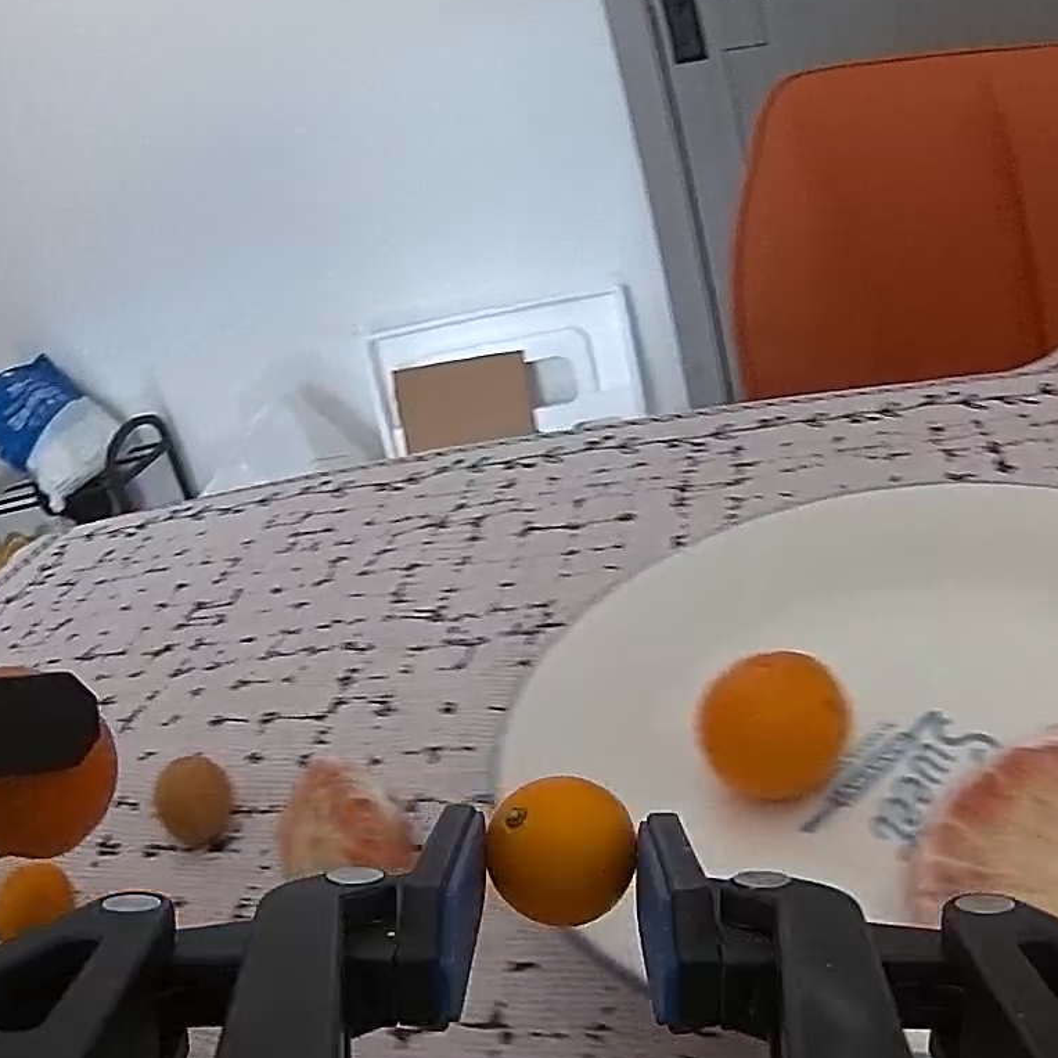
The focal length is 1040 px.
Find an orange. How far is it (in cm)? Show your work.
Location: (773, 718)
Edge pixels: (697, 726), (849, 726)
Size in pixels = 849 - 697 = 152 px
Real size: about 3.7 cm
Distance = focal length * real size / size in pixels = 1040 * 3.7 / 152 = 25.3 cm
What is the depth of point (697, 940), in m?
0.10
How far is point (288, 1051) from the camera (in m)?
0.07
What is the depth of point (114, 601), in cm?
47.7
